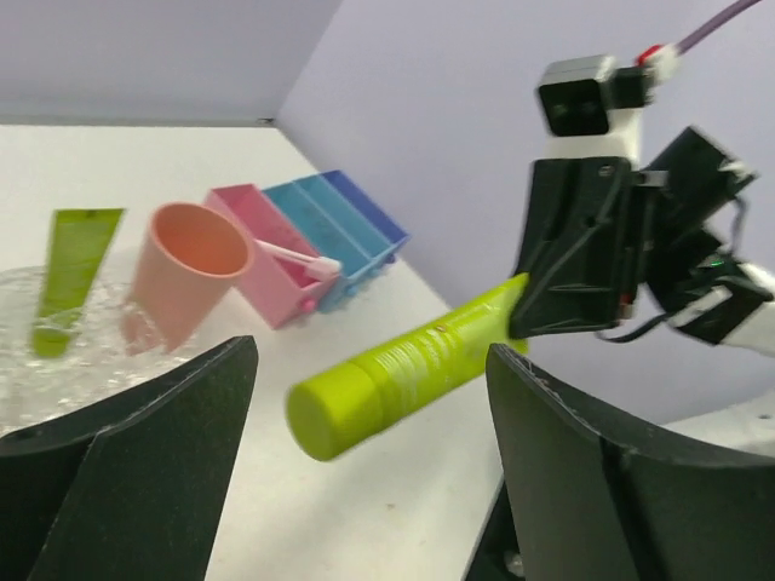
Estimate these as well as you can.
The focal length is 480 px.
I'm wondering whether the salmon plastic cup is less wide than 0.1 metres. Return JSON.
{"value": true}
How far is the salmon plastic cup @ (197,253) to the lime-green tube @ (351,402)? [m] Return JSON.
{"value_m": 0.343}
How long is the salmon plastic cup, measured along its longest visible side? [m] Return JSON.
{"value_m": 0.141}
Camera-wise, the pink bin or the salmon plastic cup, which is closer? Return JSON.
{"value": "salmon plastic cup"}
